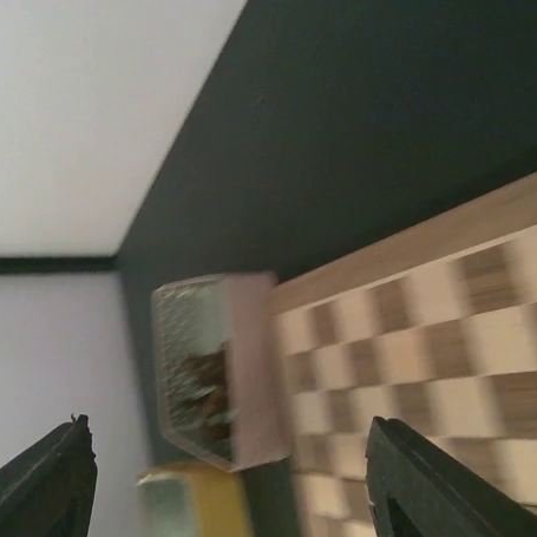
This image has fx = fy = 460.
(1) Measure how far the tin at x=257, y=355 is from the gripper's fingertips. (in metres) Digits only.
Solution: 0.319
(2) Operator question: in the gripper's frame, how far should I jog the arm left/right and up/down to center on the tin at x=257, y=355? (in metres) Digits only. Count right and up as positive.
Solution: 0.028, -0.165
